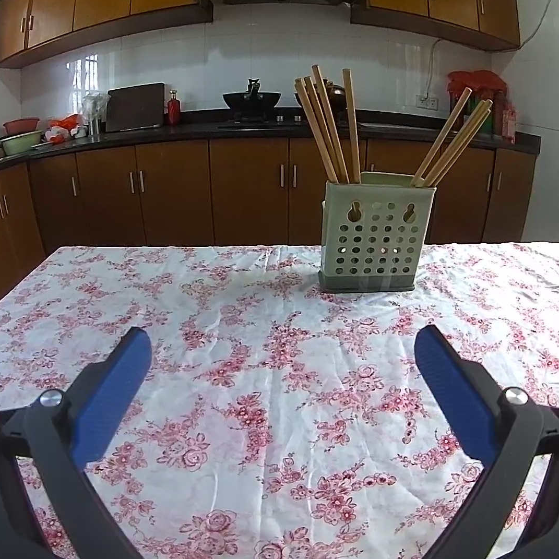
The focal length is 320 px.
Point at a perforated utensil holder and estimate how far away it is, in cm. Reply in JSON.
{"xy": [374, 227], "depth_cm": 37.1}
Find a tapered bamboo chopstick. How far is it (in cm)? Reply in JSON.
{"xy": [299, 83], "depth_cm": 27.3}
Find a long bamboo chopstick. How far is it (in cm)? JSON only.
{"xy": [357, 170], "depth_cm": 33.6}
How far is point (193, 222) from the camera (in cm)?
158.0
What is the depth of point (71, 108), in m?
1.807
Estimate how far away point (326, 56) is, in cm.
179.2
